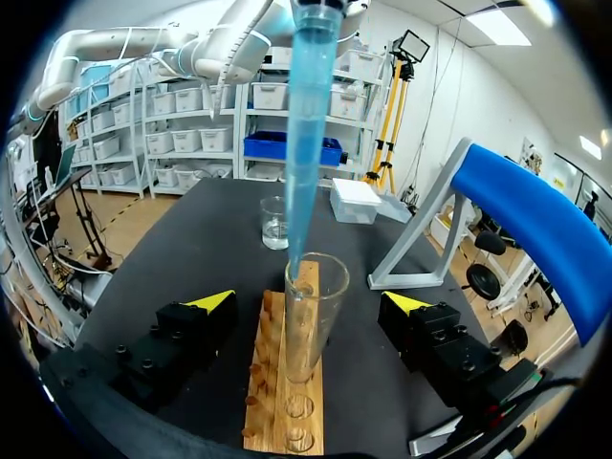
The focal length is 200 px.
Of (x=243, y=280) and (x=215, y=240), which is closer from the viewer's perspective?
(x=243, y=280)

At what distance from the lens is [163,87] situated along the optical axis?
1532 millimetres

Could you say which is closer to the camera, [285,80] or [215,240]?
[215,240]

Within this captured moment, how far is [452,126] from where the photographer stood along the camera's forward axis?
1.929 meters

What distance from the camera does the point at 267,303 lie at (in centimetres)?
25.8

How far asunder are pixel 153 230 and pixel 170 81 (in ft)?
7.080

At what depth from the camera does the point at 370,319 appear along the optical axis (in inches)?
10.55

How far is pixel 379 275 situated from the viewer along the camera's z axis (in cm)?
30.8

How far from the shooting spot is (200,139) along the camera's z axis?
1.708 meters

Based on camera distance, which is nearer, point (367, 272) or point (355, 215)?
point (367, 272)

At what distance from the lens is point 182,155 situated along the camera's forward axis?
1.631 m

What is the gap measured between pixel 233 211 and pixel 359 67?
1.613 m

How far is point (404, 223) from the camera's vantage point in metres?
0.522

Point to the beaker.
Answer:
(274, 223)

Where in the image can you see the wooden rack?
(288, 406)

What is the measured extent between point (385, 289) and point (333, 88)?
1554 millimetres

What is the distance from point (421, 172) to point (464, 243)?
107.1 cm

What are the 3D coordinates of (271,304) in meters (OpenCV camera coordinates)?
(-0.054, 0.112, 0.260)

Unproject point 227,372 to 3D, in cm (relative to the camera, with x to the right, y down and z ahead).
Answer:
(-9.8, 17.6, 17.5)
